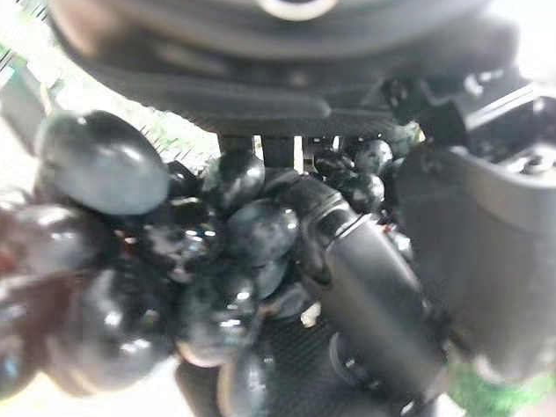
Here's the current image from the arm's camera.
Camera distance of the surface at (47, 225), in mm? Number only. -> 66
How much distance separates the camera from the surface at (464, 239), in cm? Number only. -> 6.4
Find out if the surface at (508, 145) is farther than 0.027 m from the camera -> yes
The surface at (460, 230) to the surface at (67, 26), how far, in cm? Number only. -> 9.1
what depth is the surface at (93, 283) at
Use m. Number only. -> 0.067
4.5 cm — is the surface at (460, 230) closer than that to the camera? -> no
